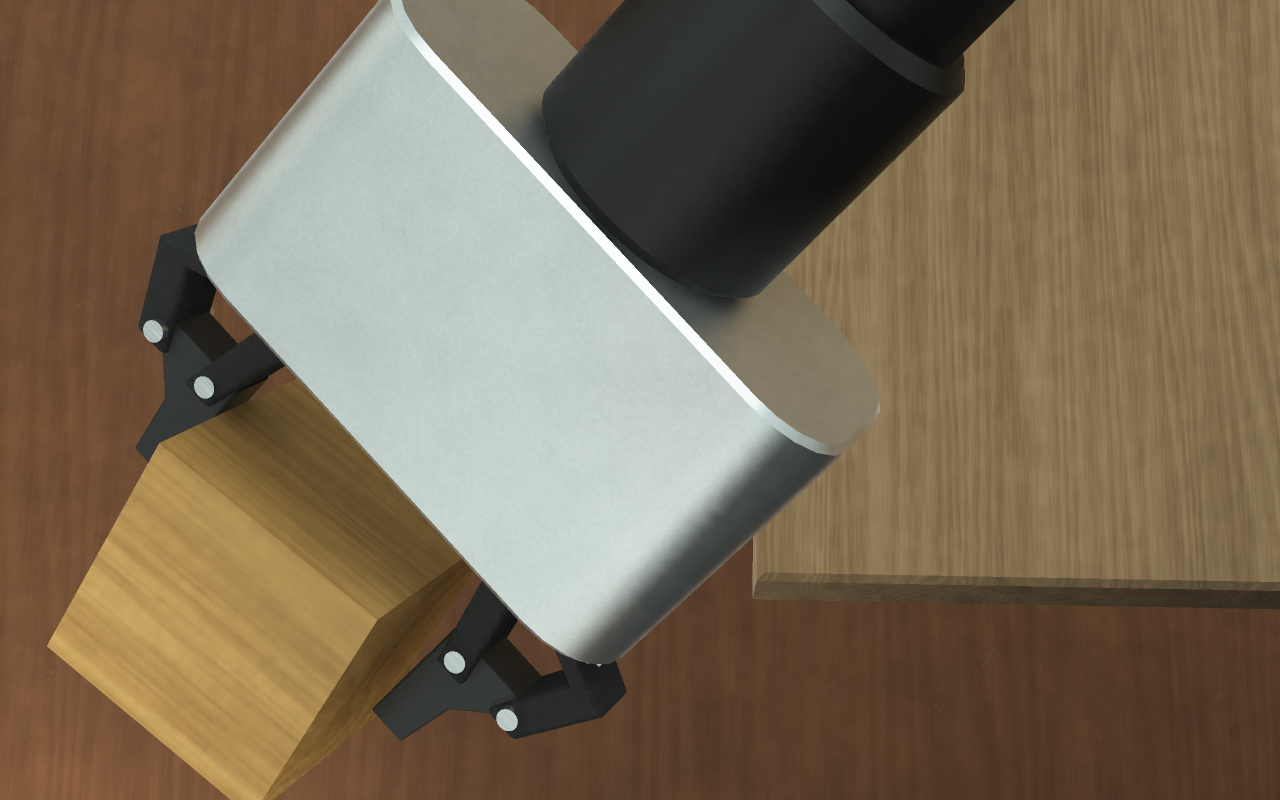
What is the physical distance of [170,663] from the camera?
0.414m

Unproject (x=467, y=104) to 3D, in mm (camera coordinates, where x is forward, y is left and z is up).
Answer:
(361, 29, 50)

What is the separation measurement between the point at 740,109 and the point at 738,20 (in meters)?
0.014

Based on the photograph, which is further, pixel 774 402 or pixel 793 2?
pixel 774 402

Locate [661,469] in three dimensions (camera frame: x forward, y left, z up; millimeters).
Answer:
(365, -4, -12)

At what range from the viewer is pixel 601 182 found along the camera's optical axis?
1.171 ft

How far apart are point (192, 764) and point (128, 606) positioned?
3.4 centimetres

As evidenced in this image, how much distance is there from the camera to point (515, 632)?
52.62 inches

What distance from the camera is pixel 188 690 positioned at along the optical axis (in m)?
0.414

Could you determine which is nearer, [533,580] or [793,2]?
[793,2]

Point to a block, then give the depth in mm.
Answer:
[259,594], 402 mm

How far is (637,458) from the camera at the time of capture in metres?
0.366

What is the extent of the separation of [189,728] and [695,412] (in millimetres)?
128

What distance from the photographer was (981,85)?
0.601 metres

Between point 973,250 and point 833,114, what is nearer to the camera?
point 833,114

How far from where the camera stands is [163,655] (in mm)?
414

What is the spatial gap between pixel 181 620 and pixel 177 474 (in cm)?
2.9

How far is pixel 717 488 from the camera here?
36.4 cm
